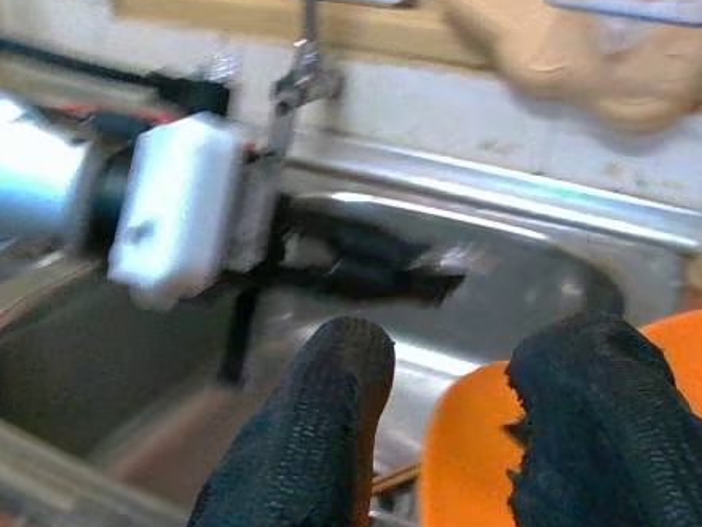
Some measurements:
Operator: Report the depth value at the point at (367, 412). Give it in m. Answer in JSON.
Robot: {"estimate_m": 0.078}
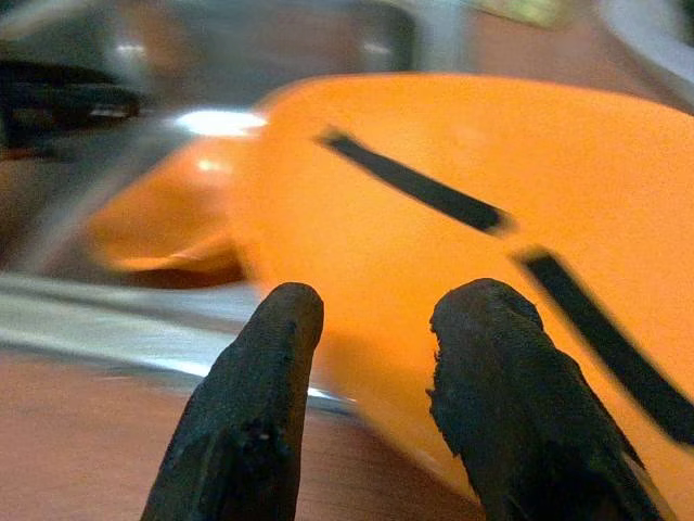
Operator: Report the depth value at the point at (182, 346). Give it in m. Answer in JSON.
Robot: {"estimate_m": 0.147}
